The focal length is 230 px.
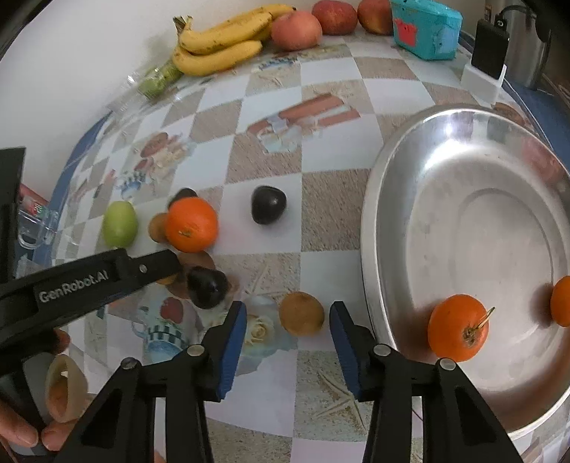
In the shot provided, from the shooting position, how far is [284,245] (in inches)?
5.94

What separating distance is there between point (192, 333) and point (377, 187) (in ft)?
0.505

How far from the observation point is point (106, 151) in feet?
1.029

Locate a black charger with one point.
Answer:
[489,51]

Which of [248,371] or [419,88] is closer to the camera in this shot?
[248,371]

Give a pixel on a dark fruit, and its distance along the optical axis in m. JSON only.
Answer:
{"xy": [207, 286], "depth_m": 0.135}

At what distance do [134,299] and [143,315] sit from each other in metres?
0.019

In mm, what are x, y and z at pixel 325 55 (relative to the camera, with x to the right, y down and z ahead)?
(52, -232, 231)

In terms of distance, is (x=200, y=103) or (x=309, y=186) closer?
(x=309, y=186)

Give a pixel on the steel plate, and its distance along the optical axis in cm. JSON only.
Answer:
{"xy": [454, 200], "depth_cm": 12.8}

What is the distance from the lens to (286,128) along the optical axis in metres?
0.191

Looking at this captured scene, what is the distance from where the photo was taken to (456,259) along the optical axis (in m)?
0.115

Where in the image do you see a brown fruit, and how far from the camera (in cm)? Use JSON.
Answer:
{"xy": [300, 313], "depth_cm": 11.7}

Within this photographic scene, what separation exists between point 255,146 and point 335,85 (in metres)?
0.110

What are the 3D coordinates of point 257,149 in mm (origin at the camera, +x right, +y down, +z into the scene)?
(-24, -72, 191)

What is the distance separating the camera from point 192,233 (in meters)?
0.142

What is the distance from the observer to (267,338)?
0.428 feet

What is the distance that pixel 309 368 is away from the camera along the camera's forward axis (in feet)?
0.382

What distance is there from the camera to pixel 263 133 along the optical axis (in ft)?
0.645

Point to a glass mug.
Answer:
(34,224)

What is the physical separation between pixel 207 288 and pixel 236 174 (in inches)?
3.89
